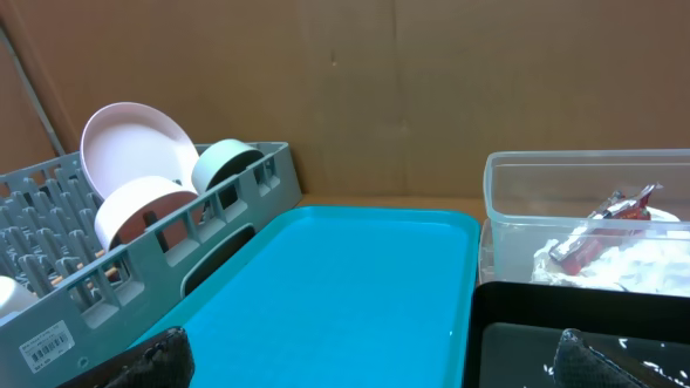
**Determine the axial distance between the fingertips and the black tray at (683, 332). Give it in centimetres.**
16.8 cm

**Determine the axial distance between the fingertips and the teal tray at (323, 321). Give it in centimetres.**
22.8 cm

**Sideways move to line up with the teal tray at (323, 321), please. Give it in centimetres.**
4.9 cm left

**hmm, the black tray at (683, 332)... left of my hand or right?**
right

